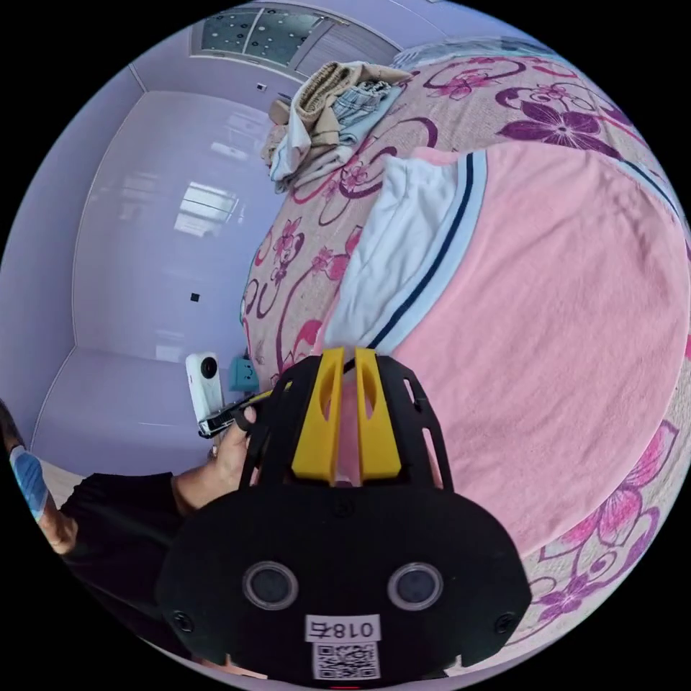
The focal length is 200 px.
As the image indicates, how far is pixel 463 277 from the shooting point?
14.3 centimetres

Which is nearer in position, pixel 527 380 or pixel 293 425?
pixel 293 425

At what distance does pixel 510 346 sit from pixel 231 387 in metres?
2.76

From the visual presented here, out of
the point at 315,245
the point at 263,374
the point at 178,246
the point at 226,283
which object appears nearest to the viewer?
the point at 315,245

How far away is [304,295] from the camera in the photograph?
34.9 centimetres

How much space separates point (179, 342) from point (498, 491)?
3124mm

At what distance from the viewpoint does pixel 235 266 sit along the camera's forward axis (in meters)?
2.20

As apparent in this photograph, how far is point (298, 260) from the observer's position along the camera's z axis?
15.92 inches

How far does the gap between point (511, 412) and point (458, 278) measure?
0.356ft

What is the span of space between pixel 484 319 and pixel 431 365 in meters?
0.05

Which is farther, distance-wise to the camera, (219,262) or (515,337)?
(219,262)

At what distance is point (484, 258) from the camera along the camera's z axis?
129 millimetres

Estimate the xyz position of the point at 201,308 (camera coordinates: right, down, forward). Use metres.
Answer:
(-1.849, -0.553, 2.191)

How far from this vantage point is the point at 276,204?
79.67 inches

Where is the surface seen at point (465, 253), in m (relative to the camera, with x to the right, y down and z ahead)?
(0.100, -0.082, 0.142)

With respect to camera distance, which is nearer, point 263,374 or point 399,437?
point 399,437

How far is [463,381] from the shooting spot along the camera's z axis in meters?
0.14

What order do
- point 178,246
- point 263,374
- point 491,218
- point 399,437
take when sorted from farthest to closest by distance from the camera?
point 178,246 > point 263,374 > point 491,218 > point 399,437

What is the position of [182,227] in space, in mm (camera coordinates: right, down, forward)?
(-1836, -1398, 1583)

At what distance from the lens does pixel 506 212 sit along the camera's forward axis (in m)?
0.11

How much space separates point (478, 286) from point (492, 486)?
0.482ft

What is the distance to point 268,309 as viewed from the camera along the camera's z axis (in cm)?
47.1

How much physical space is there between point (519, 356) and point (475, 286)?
0.06 metres
